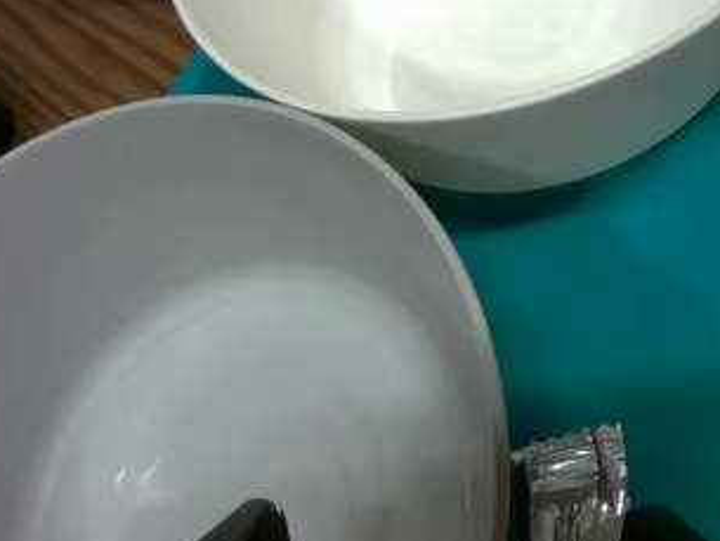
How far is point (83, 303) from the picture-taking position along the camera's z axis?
0.153m

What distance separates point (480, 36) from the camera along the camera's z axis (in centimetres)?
16.5

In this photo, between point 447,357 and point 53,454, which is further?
point 53,454

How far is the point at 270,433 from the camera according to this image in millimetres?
147

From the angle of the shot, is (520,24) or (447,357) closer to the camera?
(447,357)

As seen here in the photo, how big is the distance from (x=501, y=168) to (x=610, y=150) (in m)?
0.018

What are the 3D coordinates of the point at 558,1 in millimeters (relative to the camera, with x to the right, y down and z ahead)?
(43, -58, 161)

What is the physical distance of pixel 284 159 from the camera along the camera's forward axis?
0.126m

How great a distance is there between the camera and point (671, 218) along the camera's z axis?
5.37 inches

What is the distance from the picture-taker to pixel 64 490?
0.155 metres

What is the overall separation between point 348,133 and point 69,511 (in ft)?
0.304

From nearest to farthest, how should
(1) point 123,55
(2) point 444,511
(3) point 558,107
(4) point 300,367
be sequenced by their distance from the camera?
1. (3) point 558,107
2. (2) point 444,511
3. (4) point 300,367
4. (1) point 123,55

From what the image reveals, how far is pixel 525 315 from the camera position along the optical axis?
5.53 inches

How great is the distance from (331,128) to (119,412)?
0.262 feet

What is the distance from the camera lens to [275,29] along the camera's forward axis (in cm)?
15.6

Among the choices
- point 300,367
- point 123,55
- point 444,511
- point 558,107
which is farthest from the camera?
point 123,55

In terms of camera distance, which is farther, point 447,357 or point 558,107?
point 447,357

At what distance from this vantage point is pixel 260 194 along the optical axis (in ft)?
0.449

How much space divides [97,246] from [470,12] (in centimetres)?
9.2

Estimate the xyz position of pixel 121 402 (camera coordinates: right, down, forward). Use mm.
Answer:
(-47, 26, 158)

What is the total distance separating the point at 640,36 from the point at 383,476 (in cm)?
10.0

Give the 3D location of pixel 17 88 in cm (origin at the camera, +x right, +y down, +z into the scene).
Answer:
(-9.4, -5.1, 22.4)

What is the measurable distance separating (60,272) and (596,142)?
9.9 centimetres
